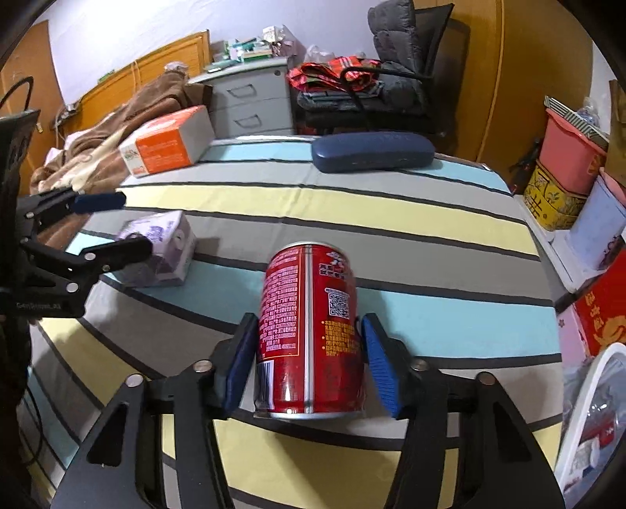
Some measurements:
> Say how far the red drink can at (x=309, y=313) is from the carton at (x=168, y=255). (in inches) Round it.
About 5 in.
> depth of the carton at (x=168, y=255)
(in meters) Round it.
About 0.16 m.
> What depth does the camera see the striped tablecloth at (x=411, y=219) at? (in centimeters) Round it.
About 19 cm.
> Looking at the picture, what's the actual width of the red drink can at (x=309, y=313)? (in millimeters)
About 45 mm.
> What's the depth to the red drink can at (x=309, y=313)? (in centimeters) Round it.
About 10 cm.
